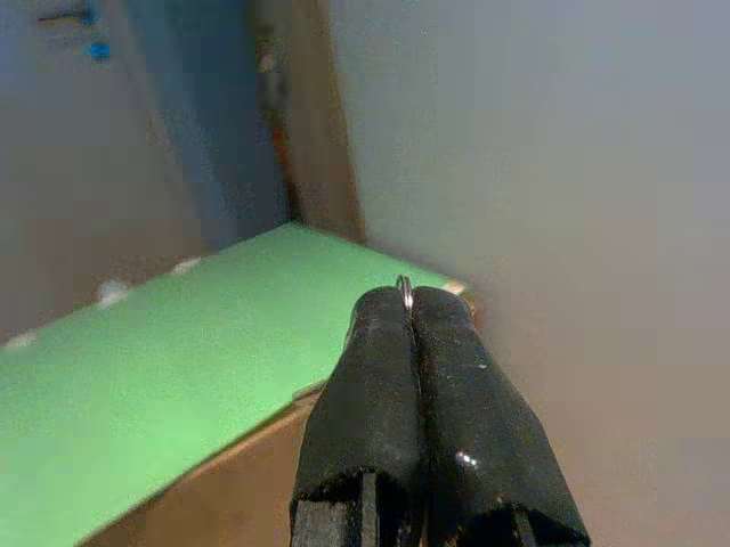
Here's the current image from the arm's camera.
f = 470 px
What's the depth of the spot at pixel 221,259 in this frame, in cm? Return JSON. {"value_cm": 82.9}
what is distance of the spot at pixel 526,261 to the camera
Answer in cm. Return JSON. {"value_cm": 55.5}
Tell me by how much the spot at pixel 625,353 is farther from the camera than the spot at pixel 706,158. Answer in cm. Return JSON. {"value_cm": 12.9}
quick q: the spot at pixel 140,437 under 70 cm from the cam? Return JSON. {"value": true}
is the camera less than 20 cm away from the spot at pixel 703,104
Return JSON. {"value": false}
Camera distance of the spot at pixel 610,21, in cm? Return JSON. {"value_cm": 38.5}
